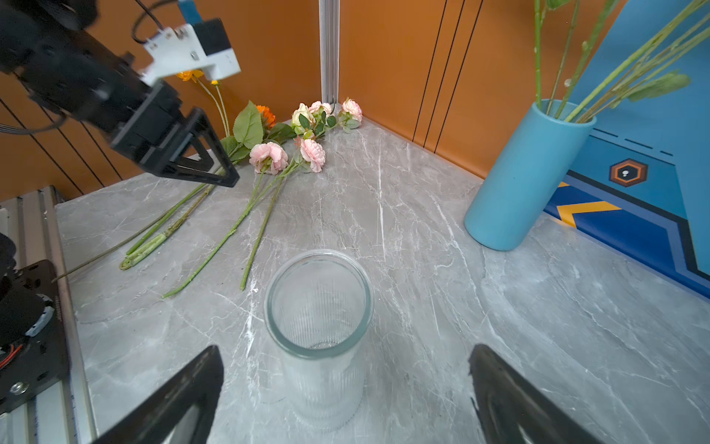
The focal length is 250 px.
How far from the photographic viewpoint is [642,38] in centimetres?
35.4

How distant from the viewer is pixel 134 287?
36.6 centimetres

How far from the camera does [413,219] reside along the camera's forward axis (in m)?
0.48

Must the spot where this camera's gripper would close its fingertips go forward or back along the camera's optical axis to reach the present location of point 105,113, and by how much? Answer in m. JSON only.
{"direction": "forward", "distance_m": 0.102}

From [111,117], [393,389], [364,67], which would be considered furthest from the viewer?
[364,67]

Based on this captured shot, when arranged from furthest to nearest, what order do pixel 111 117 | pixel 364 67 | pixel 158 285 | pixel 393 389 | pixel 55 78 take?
1. pixel 364 67
2. pixel 158 285
3. pixel 393 389
4. pixel 111 117
5. pixel 55 78

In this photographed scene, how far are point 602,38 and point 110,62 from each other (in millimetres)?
623

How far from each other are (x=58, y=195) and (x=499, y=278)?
0.85 meters

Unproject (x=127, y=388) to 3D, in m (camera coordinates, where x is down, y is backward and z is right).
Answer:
(0.186, -0.284, -0.250)

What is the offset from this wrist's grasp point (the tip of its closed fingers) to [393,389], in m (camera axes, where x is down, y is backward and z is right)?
(0.143, -0.199, 0.057)

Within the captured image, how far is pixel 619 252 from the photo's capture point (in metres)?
0.45

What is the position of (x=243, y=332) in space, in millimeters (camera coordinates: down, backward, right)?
(146, -330, -136)

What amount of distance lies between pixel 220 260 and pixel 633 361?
592mm

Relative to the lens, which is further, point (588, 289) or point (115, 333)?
point (588, 289)

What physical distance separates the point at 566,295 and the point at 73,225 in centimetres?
82.9

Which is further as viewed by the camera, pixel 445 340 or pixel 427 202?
pixel 427 202

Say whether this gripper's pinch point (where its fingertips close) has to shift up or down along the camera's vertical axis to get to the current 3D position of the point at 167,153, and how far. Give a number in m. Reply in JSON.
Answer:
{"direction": "up", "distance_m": 0.097}

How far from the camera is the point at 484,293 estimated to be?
1.250ft

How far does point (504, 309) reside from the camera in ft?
1.20

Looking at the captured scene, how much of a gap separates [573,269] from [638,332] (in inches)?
3.96

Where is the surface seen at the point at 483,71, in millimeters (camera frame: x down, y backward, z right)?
(-274, -513, 282)

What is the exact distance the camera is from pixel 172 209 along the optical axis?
1.519ft

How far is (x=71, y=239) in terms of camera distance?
1.371ft

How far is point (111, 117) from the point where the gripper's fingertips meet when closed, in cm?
24.7

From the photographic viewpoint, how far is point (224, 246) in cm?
42.1

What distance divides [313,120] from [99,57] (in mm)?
498

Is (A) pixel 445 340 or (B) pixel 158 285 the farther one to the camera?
(B) pixel 158 285
